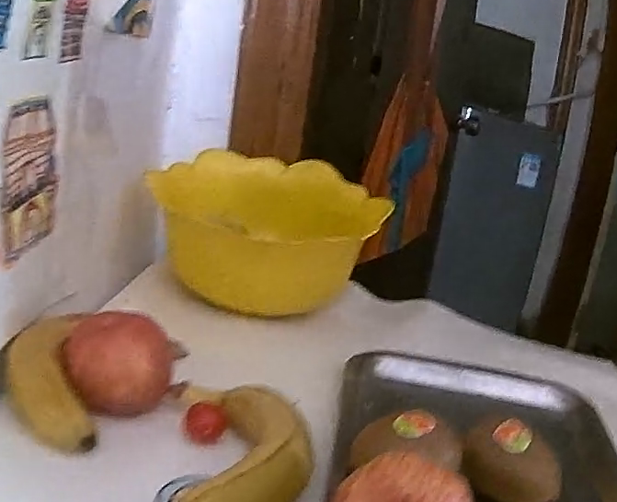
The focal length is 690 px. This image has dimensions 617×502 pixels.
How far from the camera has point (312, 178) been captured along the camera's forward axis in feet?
2.309

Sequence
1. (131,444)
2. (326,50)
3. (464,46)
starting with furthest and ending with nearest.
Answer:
(464,46) > (326,50) > (131,444)

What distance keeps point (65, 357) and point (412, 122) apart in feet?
3.275

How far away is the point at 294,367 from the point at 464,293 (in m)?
1.722

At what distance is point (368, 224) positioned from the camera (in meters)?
0.614

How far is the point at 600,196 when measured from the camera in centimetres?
244.2

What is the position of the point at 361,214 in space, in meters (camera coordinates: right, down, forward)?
(0.050, -0.035, 0.641)

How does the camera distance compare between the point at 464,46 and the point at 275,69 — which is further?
the point at 464,46

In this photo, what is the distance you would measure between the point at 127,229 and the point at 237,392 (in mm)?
285

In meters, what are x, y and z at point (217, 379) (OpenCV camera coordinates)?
(-0.064, 0.090, 0.473)

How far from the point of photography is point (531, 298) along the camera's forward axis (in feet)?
8.605

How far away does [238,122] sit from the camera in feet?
2.350

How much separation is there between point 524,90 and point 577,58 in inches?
12.19

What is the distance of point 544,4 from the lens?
7.950 ft

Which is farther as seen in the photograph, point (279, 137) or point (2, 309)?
point (279, 137)

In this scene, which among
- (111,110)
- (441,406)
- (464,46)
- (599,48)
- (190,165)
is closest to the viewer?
(441,406)

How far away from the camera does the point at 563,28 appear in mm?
2430

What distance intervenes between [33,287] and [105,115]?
0.555 ft

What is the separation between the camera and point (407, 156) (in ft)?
4.265

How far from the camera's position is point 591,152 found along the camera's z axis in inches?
96.34

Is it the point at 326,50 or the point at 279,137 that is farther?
the point at 326,50

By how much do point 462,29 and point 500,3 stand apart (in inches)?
44.10

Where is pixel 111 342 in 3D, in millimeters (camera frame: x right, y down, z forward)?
(-119, 54, 399)
